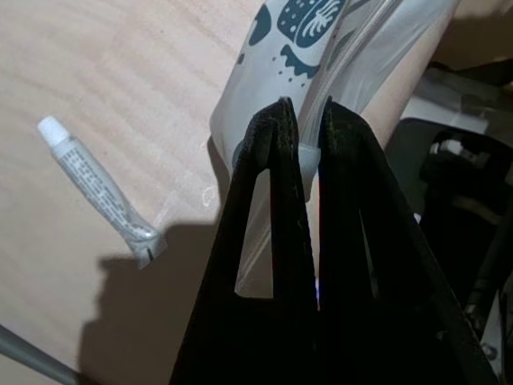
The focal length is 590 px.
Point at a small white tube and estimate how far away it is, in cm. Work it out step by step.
Position in the image: (96, 190)
Opposite edges: (45, 118), (156, 257)
Apparent span = √((156 - 45)² + (257 - 118)²) = 178 px
True span ≈ 7.3 cm
Depth = focal length · true span / apparent span = 590 · 7.3 / 178 = 24.2 cm
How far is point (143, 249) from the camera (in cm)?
24.2
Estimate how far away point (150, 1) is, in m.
0.261
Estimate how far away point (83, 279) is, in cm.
24.1
